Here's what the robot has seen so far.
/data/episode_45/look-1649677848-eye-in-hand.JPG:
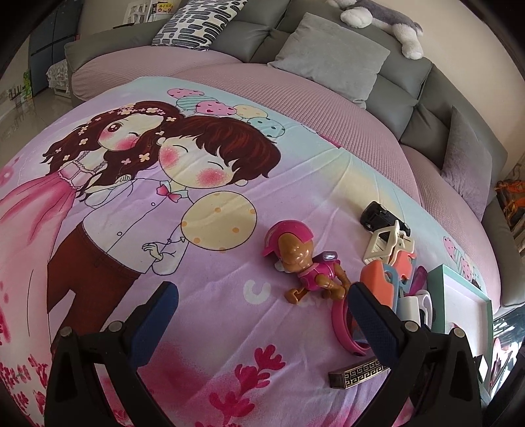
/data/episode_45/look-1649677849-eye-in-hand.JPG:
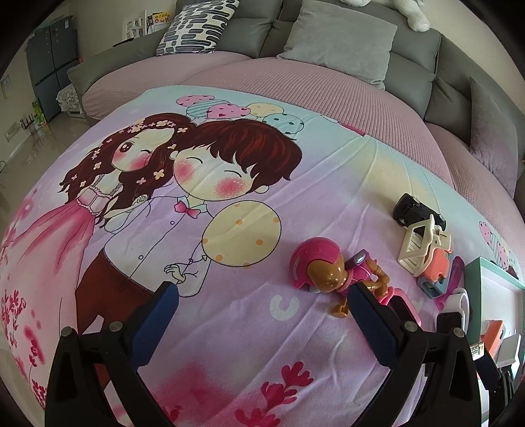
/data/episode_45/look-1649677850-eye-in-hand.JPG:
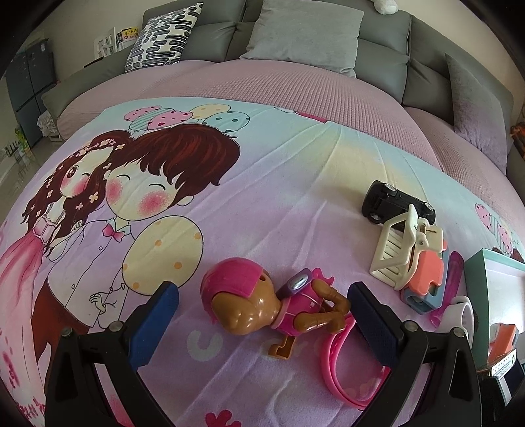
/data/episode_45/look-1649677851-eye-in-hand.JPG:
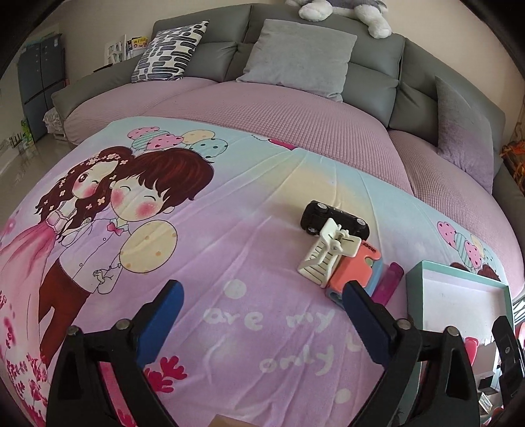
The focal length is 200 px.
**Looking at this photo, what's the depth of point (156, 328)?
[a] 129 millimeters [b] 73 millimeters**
[b] 73 millimeters

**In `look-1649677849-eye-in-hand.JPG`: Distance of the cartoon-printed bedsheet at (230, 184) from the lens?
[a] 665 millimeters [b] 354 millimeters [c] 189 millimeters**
[c] 189 millimeters

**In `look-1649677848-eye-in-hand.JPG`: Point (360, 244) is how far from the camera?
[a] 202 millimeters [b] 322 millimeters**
[a] 202 millimeters

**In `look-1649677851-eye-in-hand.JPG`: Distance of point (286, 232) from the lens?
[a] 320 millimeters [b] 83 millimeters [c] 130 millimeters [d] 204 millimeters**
[d] 204 millimeters

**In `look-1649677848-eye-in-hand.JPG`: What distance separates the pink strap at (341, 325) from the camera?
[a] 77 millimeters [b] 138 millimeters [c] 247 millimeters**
[b] 138 millimeters

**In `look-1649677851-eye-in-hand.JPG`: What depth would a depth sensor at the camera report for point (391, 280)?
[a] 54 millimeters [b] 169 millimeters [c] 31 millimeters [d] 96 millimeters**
[b] 169 millimeters

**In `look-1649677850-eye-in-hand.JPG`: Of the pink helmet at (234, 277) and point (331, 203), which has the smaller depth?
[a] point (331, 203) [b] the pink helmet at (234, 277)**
[b] the pink helmet at (234, 277)

